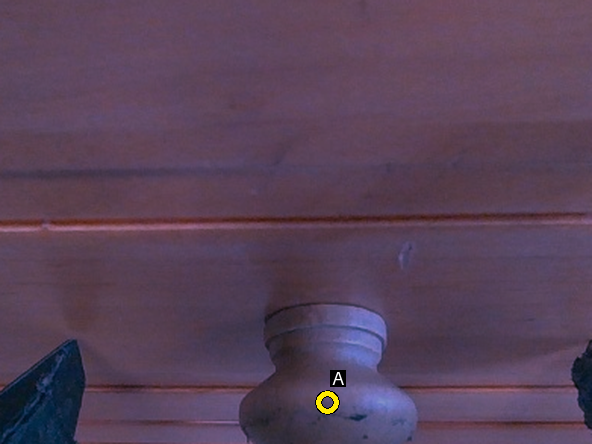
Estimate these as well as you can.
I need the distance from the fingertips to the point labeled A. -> 2.4 centimeters.
